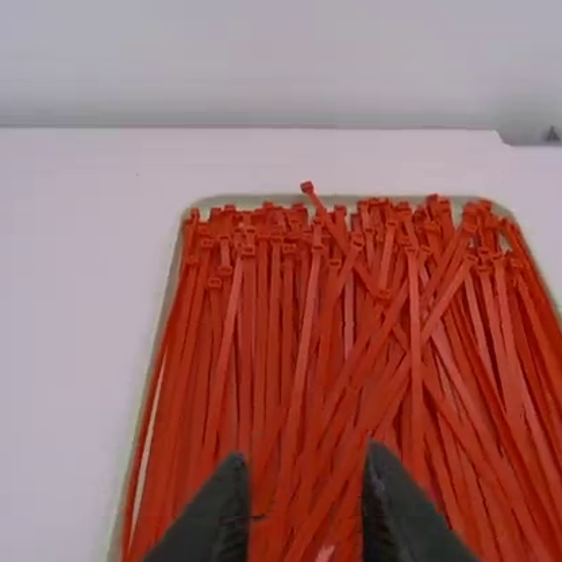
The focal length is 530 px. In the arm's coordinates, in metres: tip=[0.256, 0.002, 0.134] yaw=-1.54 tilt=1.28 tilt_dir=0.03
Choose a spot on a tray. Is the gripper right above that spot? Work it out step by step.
Tray: pixel (188, 215)
Where the gripper would land: below the picture
Error right in the picture ≈ -0.091 m
Error up in the picture ≈ 0.292 m
Picture right, in the arm's axes = (cos(yaw), sin(yaw)) = (cos(-1.54), sin(-1.54)) = (0.031, -1.000)
Picture up, in the arm's axes = (-sin(yaw), cos(yaw)) = (1.000, 0.031)
Move = error right × picture right + error up × picture up = -0.091 × (0.031, -1.000) + 0.292 × (1.000, 0.031) = (0.289, 0.100) m
Goal = tip + move = (0.256, 0.002) + (0.289, 0.100) = (0.545, 0.102) m
Distance to move = √(0.289² + 0.100²) = 0.306 m
Lined up (within 0.02 m)? 0.306 ≥ 0.02, so no
